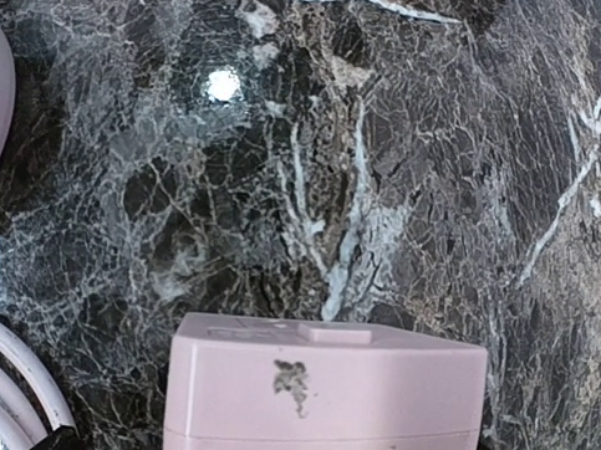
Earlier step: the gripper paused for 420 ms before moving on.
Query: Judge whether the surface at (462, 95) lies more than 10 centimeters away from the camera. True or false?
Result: True
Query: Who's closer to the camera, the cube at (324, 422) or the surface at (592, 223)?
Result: cube at (324, 422)
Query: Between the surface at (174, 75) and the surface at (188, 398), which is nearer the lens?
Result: surface at (188, 398)
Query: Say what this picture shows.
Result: A pale pink boxy object with a dark smudge on its side sits on a dark, marble-patterned surface, with a pale cable partly visible at the left.
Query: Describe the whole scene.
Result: A glossy dark surface with white and brown veins fills most of the view, with a bright light reflection near the top left. A pale pink boxy object with a dark mark on it is cut off by the bottom edge. Looped pale cable is at the lower left, and part of another pale, rounded object shows at the upper left edge.
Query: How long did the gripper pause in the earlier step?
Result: 420 ms
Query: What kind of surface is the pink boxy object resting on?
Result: A dark marble-patterned surface
